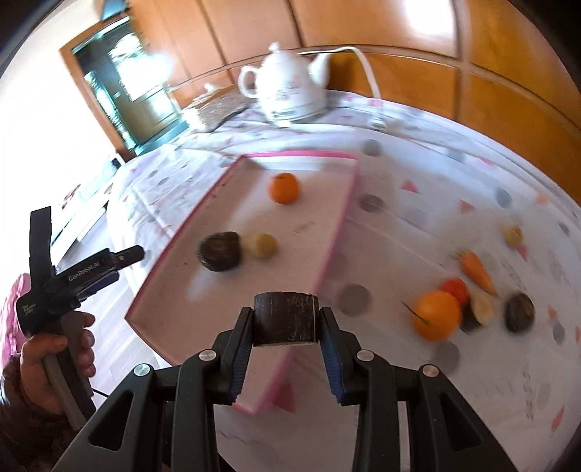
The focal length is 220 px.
The camera's distance to the red fruit @ column 456, row 289 comes out to 15.1 centimetres.
As far as I can tell, the dark brown fruit @ column 220, row 251 is 22.6 centimetres from the camera.
From the viewpoint of this photo, the small yellow fruit @ column 262, row 246 is 22.2 centimetres away.
Relative to the camera, the carrot @ column 478, row 267 sits at a depth of 16.1 centimetres.
Ranking point column 134, row 99 and the pink-rimmed tray @ column 315, row 212 by depth, the farther comes out as point column 134, row 99.
Point column 321, row 190 sits 27.7 centimetres from the camera.
The z-distance from the camera to point column 261, row 110 is 54.2 centimetres.
